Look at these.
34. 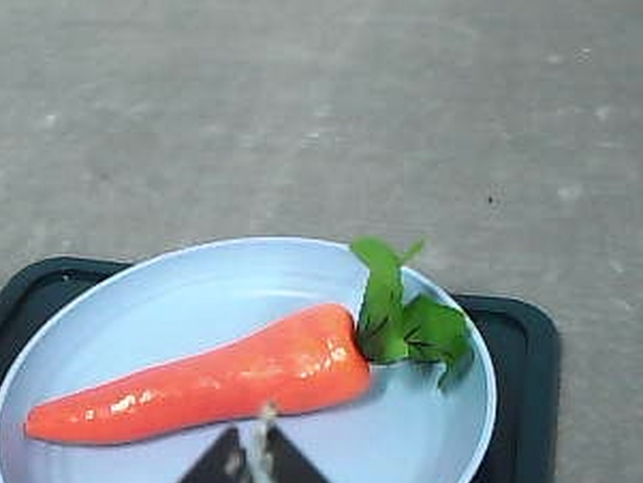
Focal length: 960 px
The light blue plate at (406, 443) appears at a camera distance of 37.7cm.
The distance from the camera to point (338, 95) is 61.7cm.
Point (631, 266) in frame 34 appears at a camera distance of 46.5cm.
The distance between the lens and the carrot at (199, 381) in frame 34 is 37.5cm.
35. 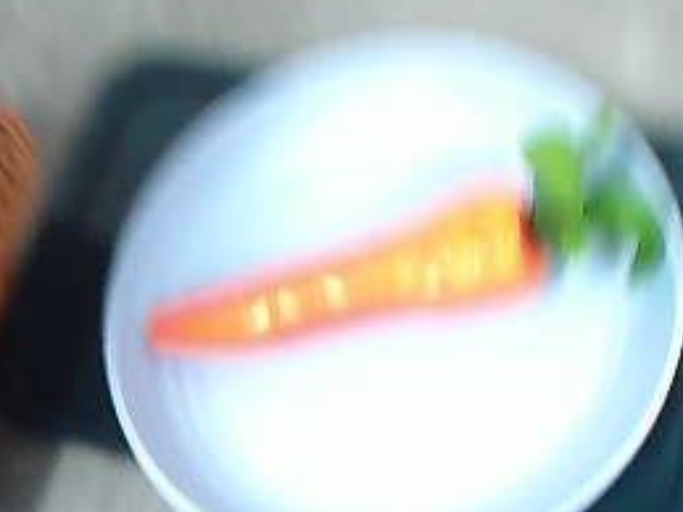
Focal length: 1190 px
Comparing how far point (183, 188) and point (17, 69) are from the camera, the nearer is point (183, 188).
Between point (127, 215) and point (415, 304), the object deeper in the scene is point (127, 215).
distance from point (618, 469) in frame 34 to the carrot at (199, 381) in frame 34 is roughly 16.2cm
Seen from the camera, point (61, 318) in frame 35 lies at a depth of 45.6cm.
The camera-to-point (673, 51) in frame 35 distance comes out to 46.6cm.
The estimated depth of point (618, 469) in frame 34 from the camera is 37.2cm.
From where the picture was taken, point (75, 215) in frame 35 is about 47.6cm away.
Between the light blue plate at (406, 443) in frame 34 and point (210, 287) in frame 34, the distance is 12.2cm.
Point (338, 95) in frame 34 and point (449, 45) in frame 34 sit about 9.2cm from each other.
